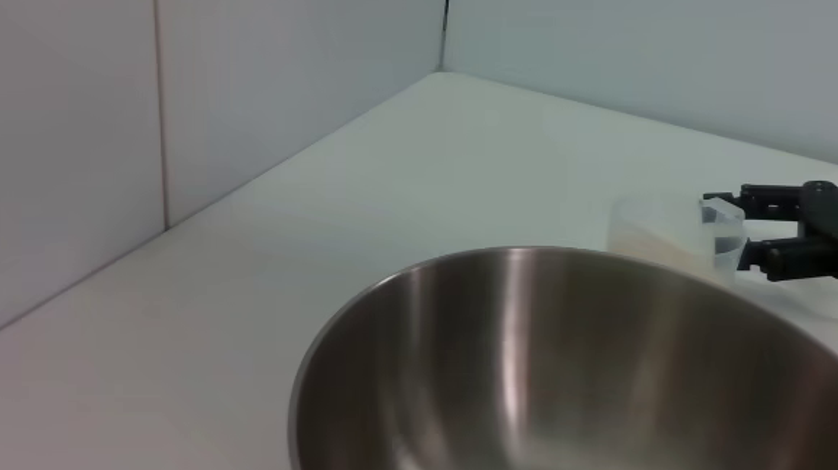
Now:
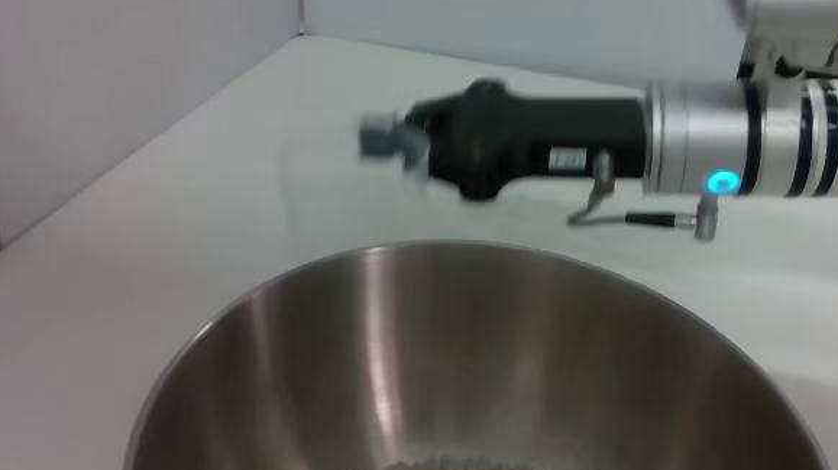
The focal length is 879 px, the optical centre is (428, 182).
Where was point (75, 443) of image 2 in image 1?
[234, 393]
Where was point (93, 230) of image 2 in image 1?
[252, 219]
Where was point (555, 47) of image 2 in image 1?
[683, 104]
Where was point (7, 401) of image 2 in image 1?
[177, 351]
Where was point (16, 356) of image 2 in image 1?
[185, 315]
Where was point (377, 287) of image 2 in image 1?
[517, 284]
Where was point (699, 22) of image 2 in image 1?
[831, 93]
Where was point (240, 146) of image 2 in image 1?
[382, 163]
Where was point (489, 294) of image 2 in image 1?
[619, 304]
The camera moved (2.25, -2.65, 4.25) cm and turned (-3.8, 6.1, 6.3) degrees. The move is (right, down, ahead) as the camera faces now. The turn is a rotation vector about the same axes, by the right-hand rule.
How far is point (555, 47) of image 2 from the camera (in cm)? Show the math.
Same point in image 1: (683, 104)
Lens distortion: small
Corrected for the turn = (683, 104) rotated by (3.8, -6.1, -6.3) degrees = (573, 25)
Parallax in y = 25 - 47 = -22 px
Pixels from centre = 25 - 182 = -157 px
Depth = (focal length * move down - pixels from centre * move ahead) / parallax = (879 * (-2.65) - (-157) * 4.25) / (-22) = (-2329.35 - (-667.25)) / (-22) = -1662.1 / (-22) = 75.5 cm
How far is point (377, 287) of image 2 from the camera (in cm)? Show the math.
Same point in image 1: (517, 284)
Lens distortion: small
Corrected for the turn = (517, 284) rotated by (3.8, -6.1, -6.3) degrees = (430, 220)
Parallax in y = 220 - 287 = -67 px
Pixels from centre = 220 - 182 = 38 px
Depth = (focal length * move down - pixels from centre * move ahead) / parallax = (879 * (-2.65) - 38 * 4.25) / (-67) = (-2329.35 - 161.5) / (-67) = -2490.85 / (-67) = 37.2 cm
